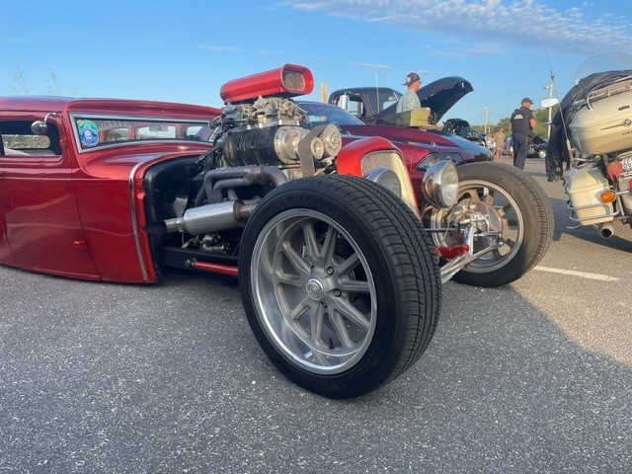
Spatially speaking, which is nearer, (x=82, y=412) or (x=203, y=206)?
(x=82, y=412)

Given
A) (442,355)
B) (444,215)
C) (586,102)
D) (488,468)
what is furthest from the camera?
(586,102)

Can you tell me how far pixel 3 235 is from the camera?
429 cm

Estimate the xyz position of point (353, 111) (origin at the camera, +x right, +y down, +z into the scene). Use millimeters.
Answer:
(666, -2266, 9352)

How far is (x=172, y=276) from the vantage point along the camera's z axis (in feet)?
13.9

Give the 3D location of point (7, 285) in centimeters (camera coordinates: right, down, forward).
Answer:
(-250, 40, 421)

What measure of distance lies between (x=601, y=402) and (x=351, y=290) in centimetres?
118

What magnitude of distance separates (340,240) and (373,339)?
55cm

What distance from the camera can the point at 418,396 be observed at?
7.61ft

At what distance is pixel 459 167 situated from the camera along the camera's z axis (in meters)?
4.02

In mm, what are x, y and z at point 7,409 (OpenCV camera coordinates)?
(-1373, 767, 2312)

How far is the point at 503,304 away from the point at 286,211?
1.94m

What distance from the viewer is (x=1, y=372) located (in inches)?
105

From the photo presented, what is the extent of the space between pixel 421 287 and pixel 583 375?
1.10m

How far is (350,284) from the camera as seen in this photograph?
228 cm

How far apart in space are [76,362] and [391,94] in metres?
8.35

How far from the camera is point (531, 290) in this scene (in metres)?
3.82

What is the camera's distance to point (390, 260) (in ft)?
6.51

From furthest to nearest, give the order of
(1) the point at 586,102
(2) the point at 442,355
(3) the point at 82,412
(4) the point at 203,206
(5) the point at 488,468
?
(1) the point at 586,102 > (4) the point at 203,206 > (2) the point at 442,355 > (3) the point at 82,412 > (5) the point at 488,468

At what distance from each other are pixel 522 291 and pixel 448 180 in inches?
50.7

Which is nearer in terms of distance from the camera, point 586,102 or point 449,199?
point 449,199

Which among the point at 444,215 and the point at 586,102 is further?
the point at 586,102

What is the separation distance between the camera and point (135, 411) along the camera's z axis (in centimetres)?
227
